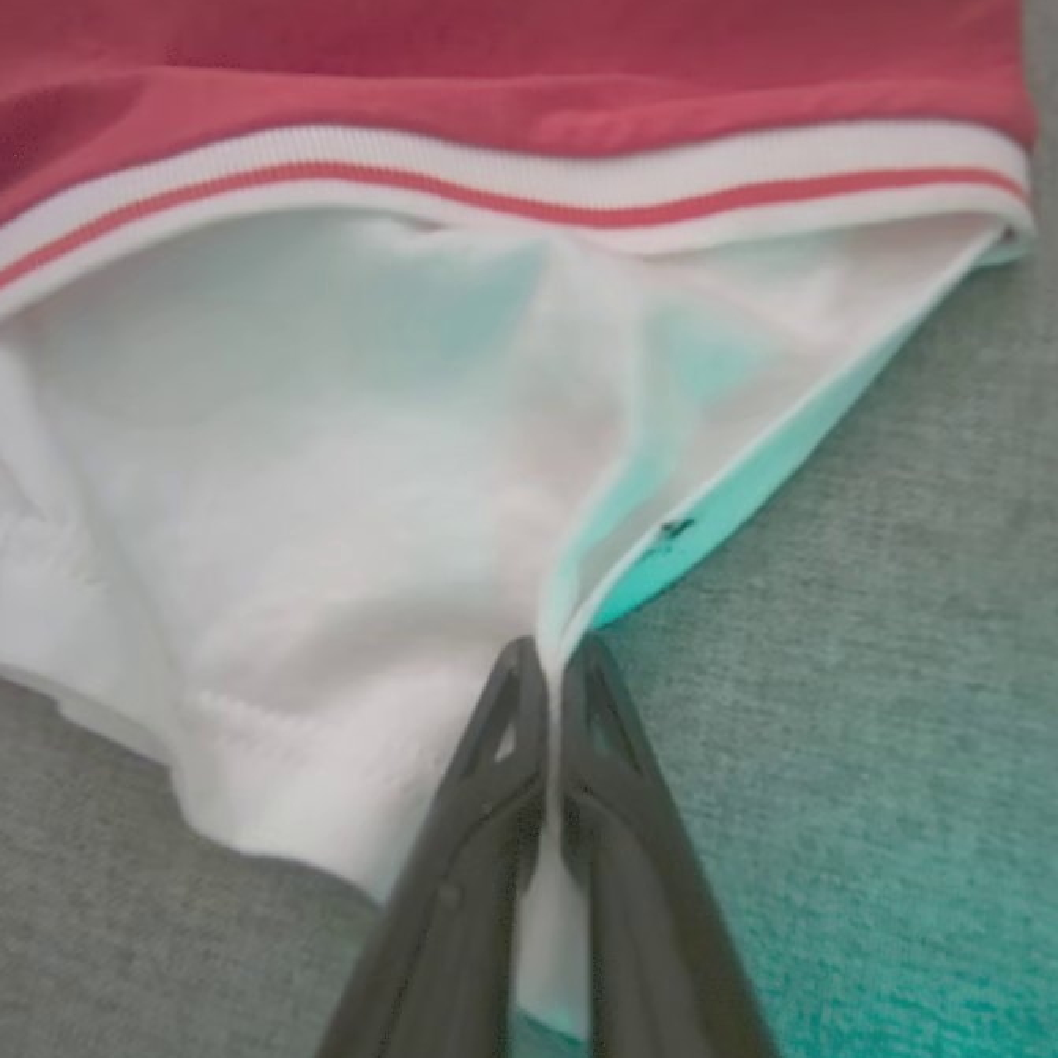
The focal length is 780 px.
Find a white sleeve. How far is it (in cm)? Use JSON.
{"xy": [290, 503], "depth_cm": 10.3}
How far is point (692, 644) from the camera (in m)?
0.095
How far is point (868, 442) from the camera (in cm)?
9.9
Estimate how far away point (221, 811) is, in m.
0.093
